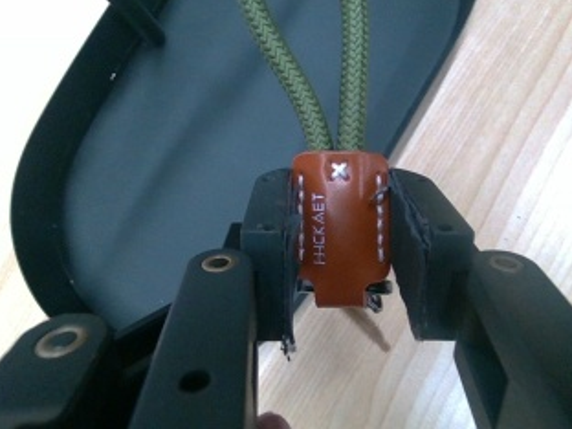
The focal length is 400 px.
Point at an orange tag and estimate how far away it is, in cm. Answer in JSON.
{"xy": [338, 176], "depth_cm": 9.8}
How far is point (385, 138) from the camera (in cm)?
21.4
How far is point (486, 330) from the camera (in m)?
0.068
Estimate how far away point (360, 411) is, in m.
0.211
